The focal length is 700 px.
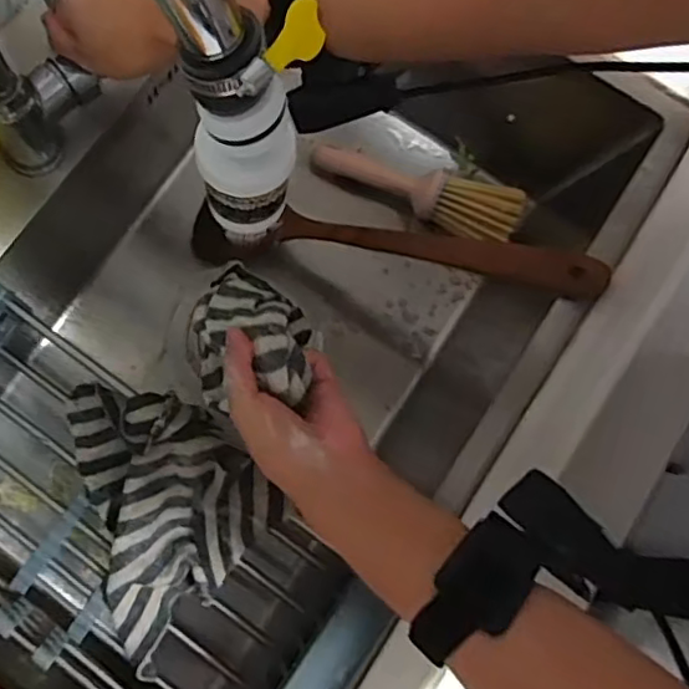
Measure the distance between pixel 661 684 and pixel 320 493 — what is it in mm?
165

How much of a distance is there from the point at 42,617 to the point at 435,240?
16.96 inches

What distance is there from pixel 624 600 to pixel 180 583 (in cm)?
31.2

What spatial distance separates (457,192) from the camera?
0.715 m

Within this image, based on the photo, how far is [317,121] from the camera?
43.3cm

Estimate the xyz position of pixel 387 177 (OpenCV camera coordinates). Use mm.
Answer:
(37, -176, 733)

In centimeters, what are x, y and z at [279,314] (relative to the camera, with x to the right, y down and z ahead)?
(-4.7, -2.1, 45.6)

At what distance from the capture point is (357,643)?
508 mm

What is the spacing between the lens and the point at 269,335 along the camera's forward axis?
43.4 cm

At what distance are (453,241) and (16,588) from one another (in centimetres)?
44.2

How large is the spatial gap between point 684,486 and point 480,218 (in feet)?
1.014

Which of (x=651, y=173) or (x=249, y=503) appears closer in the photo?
(x=249, y=503)

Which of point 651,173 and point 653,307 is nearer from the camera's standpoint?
point 653,307

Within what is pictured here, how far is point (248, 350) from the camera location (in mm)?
427

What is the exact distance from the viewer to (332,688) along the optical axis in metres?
0.495

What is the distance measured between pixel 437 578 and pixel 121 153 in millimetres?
597

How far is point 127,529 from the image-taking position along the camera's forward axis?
519 millimetres

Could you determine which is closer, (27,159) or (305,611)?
(27,159)

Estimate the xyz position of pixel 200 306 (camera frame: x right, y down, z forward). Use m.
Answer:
(-0.102, -0.027, 0.466)

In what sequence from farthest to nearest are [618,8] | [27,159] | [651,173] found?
[651,173] → [27,159] → [618,8]

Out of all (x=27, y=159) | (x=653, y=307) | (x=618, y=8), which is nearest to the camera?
(x=618, y=8)

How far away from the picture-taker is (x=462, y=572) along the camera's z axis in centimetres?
36.5

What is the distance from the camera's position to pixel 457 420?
814mm
